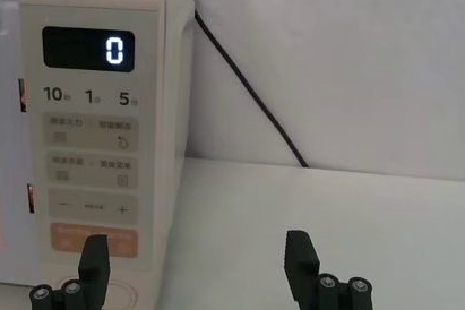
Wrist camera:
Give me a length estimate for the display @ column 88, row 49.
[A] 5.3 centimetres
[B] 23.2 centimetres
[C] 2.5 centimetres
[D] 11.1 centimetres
[A]

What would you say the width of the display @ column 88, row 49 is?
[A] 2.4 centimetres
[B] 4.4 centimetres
[A]

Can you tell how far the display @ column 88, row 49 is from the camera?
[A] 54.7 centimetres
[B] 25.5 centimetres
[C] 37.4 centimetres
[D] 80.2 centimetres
[B]

